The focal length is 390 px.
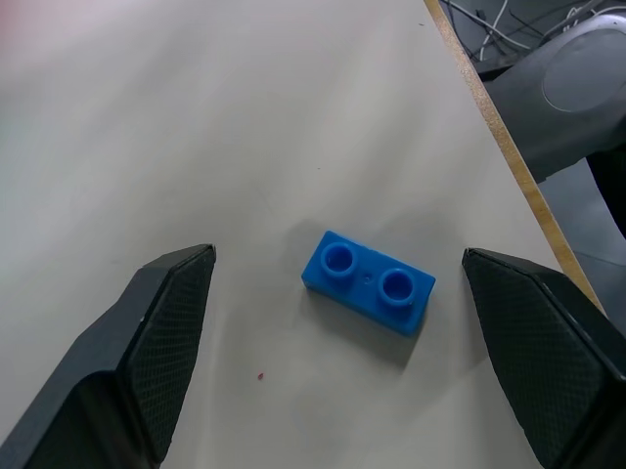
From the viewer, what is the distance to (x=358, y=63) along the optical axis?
0.141 meters

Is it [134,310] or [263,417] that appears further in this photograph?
[263,417]

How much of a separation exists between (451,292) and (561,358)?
0.038 m

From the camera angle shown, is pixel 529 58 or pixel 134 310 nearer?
pixel 134 310

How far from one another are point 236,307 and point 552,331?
78 millimetres

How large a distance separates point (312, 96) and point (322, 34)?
3.1 cm

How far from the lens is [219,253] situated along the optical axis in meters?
0.118

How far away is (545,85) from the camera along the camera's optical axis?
265 millimetres

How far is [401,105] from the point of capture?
0.430ft

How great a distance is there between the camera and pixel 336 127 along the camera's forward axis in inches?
5.17

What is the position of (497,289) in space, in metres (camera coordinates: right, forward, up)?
(0.043, 0.089, -0.013)

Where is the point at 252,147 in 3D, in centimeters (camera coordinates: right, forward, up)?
(-2.0, 13.3, 3.1)

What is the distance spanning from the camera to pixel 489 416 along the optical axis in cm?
8.8

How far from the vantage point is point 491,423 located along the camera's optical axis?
8.8 cm

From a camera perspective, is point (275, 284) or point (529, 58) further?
point (529, 58)

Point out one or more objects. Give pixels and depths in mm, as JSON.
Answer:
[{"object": "blue block", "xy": [369, 280], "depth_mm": 99}]

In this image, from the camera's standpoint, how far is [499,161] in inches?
4.61

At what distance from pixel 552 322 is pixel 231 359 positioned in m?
0.077
